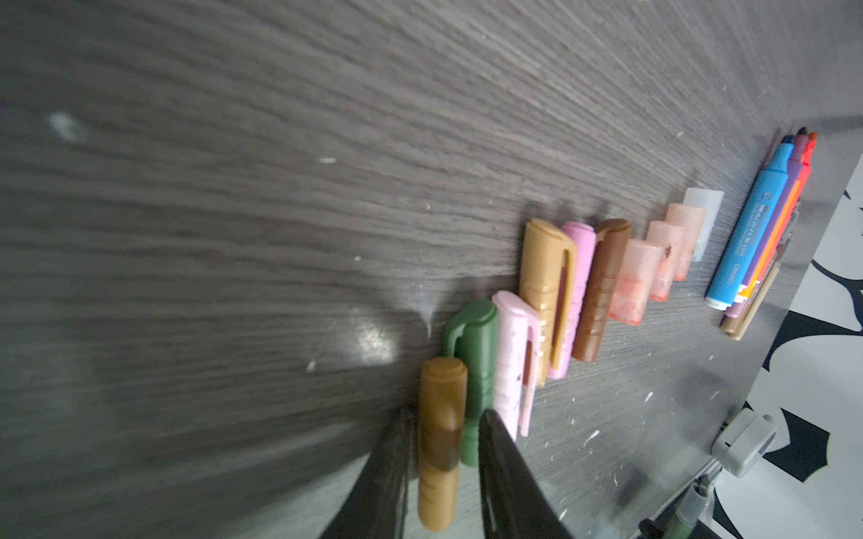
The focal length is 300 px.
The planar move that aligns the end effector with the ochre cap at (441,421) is 0.0 cm to the right and 1.0 cm up.
